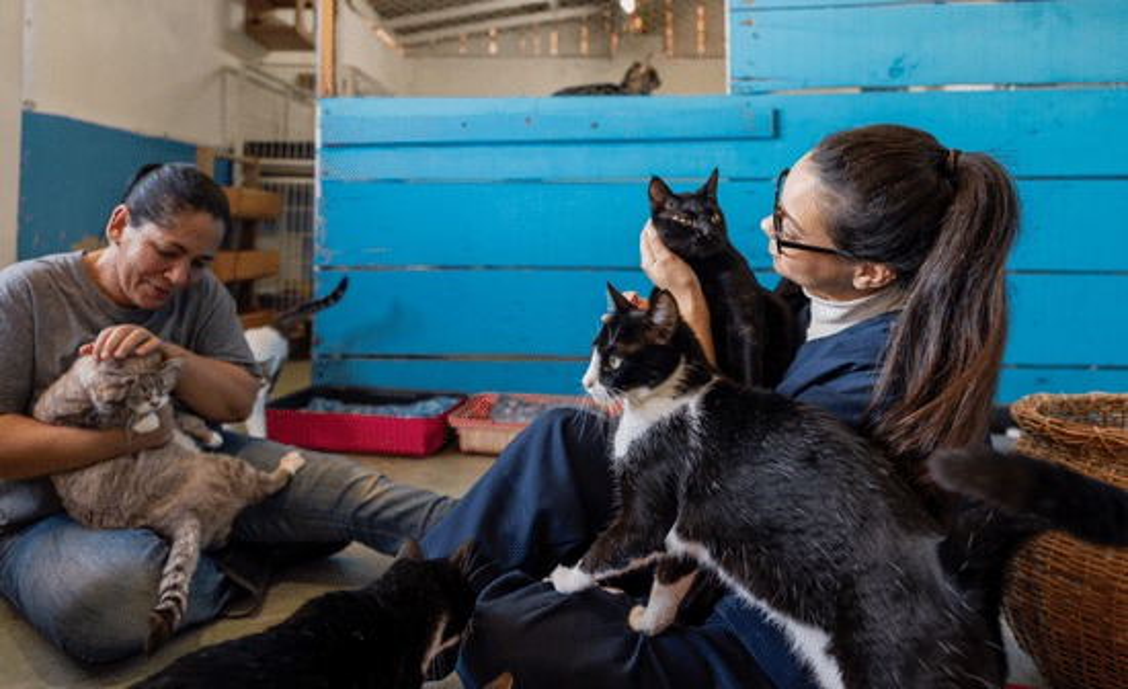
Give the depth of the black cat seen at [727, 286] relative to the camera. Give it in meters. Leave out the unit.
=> 1.40
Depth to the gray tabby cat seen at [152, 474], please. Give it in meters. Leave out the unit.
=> 1.34
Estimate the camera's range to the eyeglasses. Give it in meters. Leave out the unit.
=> 1.11
